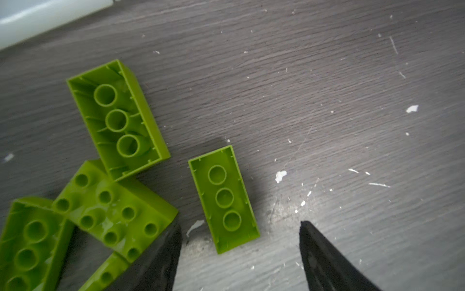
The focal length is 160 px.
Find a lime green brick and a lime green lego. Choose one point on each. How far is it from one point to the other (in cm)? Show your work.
Lime green brick: at (115, 265), depth: about 9.8 cm
Lime green lego: at (215, 172), depth: about 11.7 cm
Difference in the image plane: about 7.6 cm
Depth difference = 11.7 - 9.8 = 1.9 cm
Straight-line distance = sqrt(difference in the image plane^2 + depth difference^2) = sqrt(7.6^2 + 1.9^2) = 7.8 cm
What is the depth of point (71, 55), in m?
0.118
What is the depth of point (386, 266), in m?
0.139
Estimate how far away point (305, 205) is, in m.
0.134
